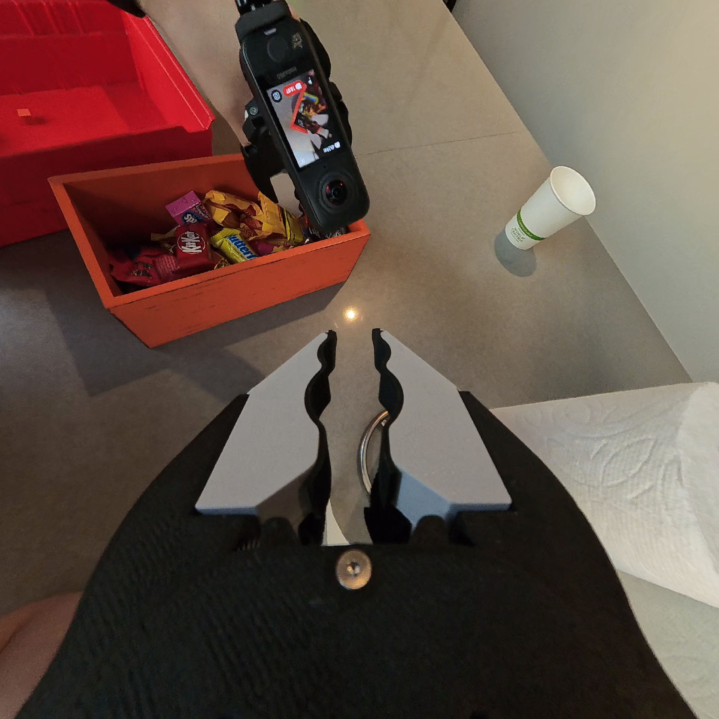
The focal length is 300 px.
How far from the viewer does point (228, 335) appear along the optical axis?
1.166 ft

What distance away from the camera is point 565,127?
5.669 feet

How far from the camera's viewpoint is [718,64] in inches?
48.89

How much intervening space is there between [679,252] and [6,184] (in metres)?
2.373

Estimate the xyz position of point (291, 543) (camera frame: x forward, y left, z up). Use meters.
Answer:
(0.056, 0.013, -0.034)

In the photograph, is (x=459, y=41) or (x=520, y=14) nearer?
(x=459, y=41)

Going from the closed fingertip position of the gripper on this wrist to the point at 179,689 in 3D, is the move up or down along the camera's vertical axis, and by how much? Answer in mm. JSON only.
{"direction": "down", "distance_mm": 56}

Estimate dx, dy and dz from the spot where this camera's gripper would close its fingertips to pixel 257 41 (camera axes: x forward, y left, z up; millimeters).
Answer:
(19, 57, 169)

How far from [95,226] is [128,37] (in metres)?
0.272

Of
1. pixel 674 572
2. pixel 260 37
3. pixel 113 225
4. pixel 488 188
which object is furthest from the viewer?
pixel 488 188

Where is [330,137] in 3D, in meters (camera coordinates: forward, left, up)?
(0.195, 0.019, 0.143)

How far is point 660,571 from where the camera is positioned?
0.370ft

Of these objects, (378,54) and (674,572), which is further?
(378,54)

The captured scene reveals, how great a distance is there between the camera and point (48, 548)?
259 mm

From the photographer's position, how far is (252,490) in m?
0.067

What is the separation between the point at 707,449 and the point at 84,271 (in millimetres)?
490

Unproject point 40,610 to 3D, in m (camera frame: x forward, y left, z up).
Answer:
(0.244, 0.258, -0.203)

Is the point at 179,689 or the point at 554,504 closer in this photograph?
the point at 179,689

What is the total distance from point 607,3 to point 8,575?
262.9 centimetres

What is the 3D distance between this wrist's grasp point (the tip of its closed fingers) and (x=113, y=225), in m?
0.314

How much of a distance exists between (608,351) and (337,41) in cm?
76.1

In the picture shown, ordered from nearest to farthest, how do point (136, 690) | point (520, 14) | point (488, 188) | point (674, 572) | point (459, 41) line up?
point (136, 690) → point (674, 572) → point (488, 188) → point (459, 41) → point (520, 14)

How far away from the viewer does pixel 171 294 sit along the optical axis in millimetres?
257

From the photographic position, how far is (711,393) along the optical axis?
11.4cm

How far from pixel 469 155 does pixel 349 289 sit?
410 mm

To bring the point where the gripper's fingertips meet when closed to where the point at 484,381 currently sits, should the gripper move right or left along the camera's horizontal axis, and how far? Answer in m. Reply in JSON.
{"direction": "right", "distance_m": 0.187}

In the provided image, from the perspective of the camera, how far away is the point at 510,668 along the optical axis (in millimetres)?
40
